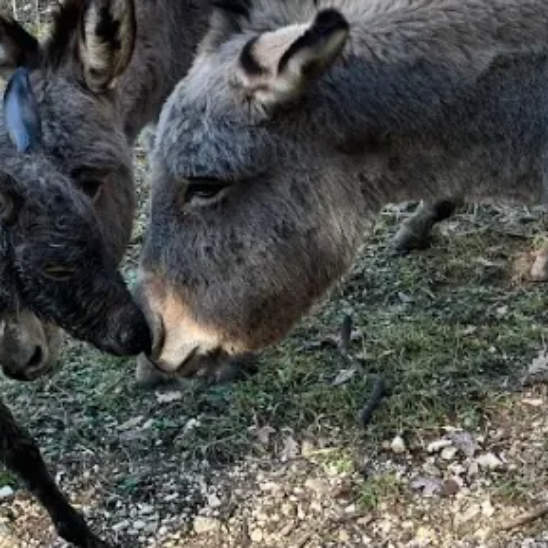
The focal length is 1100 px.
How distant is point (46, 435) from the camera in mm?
4341

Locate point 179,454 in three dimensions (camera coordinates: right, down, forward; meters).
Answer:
(-0.36, 0.68, 4.20)

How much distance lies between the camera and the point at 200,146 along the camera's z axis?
9.86 ft

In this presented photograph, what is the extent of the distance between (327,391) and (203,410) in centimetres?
49

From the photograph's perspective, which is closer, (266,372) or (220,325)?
(220,325)

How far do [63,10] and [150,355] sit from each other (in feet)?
4.27

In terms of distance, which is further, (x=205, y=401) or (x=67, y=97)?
(x=205, y=401)

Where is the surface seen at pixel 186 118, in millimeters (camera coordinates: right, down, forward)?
(-243, -433, 3048)

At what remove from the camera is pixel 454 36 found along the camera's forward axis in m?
3.01

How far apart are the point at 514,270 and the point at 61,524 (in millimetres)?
2502

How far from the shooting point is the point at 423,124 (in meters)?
3.06

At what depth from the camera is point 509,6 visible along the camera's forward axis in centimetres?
300

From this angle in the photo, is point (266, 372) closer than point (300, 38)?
No

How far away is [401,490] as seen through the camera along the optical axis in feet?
12.9

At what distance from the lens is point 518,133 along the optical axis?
3048mm

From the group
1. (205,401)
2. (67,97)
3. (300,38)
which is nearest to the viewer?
(300,38)

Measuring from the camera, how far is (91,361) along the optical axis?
474 cm

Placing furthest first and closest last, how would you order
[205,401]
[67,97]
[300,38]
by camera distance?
[205,401] > [67,97] > [300,38]

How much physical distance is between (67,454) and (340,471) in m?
1.05

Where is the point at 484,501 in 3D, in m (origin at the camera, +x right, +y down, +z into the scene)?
(0.72, 0.78, 3.86)

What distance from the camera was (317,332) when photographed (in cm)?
482

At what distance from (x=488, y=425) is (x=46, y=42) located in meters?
2.15

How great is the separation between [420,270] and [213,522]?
1.85 meters
